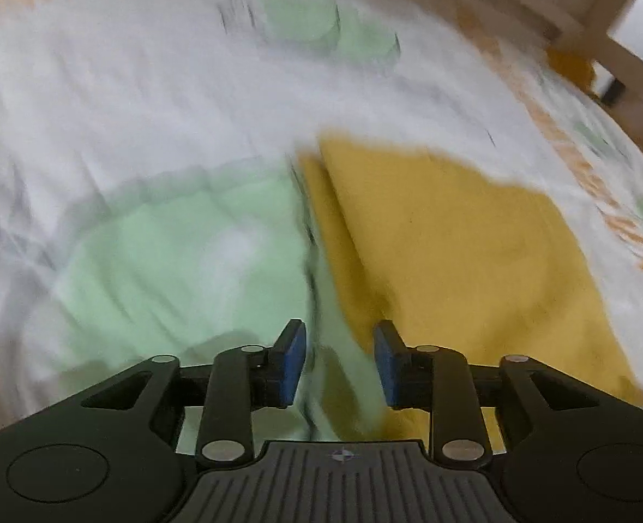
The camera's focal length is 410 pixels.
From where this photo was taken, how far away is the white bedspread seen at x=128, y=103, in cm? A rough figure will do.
25
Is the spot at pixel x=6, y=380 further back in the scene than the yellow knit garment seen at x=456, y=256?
no
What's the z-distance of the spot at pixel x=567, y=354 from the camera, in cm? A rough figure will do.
20
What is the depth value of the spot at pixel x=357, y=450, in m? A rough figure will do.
0.06
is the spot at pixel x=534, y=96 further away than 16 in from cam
yes
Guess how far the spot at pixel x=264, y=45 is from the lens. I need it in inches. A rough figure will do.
16
